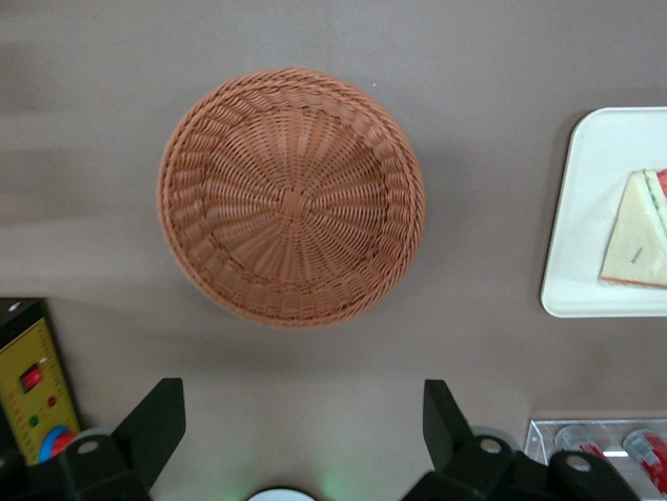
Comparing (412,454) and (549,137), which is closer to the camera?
(549,137)

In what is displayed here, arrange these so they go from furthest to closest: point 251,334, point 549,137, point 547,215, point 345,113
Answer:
point 251,334 > point 547,215 > point 549,137 > point 345,113

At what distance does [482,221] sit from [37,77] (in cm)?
53.9

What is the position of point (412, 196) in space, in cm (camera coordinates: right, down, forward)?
(8.5, -5.8, 43.4)

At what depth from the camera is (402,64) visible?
0.443 metres

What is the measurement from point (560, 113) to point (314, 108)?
278 millimetres

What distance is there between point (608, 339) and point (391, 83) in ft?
1.513

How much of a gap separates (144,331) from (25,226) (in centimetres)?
19.8

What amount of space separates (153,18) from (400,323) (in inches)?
18.32

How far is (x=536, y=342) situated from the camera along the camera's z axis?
569 mm

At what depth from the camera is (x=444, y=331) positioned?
1.854 ft

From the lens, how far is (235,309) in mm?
495

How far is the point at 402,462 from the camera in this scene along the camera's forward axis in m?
0.657

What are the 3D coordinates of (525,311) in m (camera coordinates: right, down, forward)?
(0.262, 0.083, 0.551)

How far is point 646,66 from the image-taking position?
43.9cm

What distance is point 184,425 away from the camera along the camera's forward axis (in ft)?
0.504

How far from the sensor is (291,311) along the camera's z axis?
51.0cm

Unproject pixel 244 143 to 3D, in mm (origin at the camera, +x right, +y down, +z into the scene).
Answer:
(-101, -121, 466)

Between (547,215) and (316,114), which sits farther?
(547,215)

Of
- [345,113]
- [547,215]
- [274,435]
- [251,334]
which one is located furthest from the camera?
[274,435]

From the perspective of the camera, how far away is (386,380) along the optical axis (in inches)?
23.55

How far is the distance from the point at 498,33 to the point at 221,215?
1.211ft

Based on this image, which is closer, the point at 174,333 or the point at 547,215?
the point at 547,215
